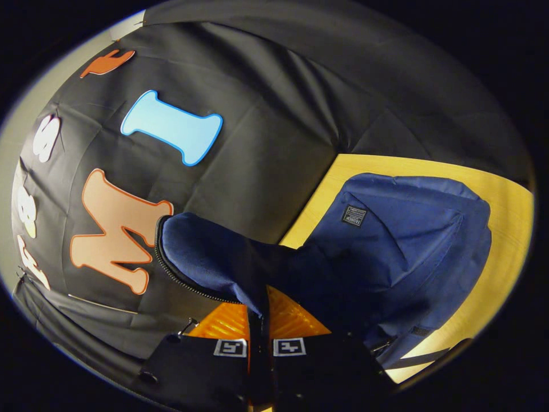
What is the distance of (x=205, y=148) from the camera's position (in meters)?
0.403

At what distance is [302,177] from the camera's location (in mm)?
532

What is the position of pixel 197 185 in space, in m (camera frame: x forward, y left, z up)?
(0.420, 0.191, 0.059)

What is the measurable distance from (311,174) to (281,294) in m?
0.477

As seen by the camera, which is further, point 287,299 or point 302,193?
point 302,193

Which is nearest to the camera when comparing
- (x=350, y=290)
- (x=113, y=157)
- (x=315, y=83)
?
(x=350, y=290)

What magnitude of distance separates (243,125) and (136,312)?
2.702 feet

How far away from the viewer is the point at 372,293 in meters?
0.187

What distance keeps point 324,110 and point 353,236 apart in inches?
17.30

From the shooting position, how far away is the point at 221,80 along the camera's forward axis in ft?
1.191

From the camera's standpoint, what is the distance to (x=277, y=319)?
8.6 cm

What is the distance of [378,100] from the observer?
0.438 metres

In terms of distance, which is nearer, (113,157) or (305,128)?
(113,157)

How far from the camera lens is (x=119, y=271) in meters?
0.349

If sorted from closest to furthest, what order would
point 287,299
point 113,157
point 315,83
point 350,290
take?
1. point 287,299
2. point 350,290
3. point 113,157
4. point 315,83

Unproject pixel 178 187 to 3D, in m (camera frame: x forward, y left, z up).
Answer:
(0.401, 0.235, 0.054)

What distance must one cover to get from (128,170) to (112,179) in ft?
0.175

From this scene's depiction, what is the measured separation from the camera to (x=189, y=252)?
4.04 inches

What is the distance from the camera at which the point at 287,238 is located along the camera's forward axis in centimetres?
55.5

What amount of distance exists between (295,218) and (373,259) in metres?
0.367

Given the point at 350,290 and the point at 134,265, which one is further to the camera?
the point at 134,265

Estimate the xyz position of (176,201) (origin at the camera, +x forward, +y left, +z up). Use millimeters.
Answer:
(406, 243, 15)

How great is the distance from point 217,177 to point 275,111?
262 mm
